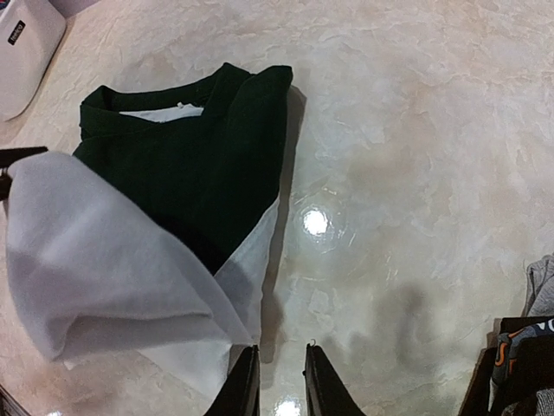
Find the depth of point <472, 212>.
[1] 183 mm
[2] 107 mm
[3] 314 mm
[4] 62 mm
[1] 183 mm
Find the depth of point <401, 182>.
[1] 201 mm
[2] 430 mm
[1] 201 mm
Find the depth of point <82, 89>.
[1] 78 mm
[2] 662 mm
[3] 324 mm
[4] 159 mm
[3] 324 mm
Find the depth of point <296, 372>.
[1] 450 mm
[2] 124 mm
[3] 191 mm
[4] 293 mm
[3] 191 mm
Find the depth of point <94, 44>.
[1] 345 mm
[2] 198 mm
[1] 345 mm
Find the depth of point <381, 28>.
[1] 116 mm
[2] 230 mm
[2] 230 mm
